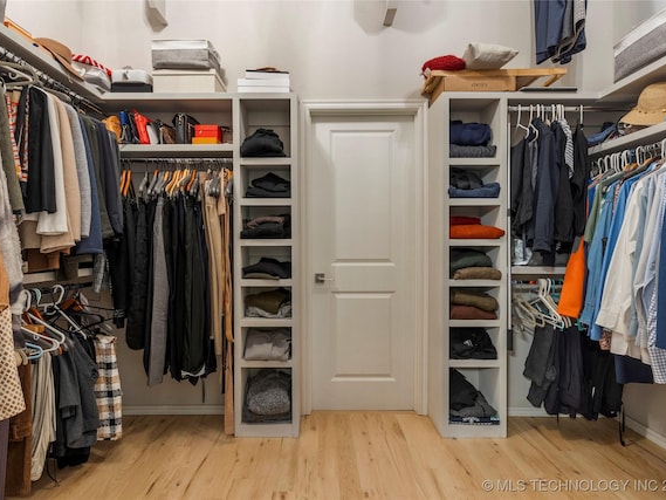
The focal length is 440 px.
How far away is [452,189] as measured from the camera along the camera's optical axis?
2.51m

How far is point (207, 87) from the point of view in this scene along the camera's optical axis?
2529 millimetres

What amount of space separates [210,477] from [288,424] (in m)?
0.55

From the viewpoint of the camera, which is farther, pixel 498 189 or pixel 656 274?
pixel 498 189

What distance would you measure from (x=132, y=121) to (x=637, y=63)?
2734 millimetres

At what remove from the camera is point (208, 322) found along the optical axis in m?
2.40

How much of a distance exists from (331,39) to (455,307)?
6.10ft

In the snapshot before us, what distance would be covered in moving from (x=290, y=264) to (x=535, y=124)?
1.61 m

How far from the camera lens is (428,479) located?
6.83ft

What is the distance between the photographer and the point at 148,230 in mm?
2392

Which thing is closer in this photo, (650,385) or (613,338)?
(613,338)

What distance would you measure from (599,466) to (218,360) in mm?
2140

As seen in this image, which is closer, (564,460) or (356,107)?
(564,460)

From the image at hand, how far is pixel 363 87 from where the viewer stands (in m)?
2.84

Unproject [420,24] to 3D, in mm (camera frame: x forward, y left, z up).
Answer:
(2848, -565, 1458)

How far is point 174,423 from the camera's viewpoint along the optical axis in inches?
107

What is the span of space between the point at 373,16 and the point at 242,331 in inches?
84.4

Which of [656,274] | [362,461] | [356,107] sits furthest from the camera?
[356,107]

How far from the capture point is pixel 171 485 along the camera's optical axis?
2.00 meters

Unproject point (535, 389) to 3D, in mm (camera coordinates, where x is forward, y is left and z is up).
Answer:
(2564, -1167, -804)

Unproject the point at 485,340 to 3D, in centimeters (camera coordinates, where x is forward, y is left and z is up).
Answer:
(259, -89, -53)

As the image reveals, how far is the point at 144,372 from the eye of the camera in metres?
2.85

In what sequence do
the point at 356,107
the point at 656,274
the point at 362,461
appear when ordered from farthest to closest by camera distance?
the point at 356,107 → the point at 362,461 → the point at 656,274
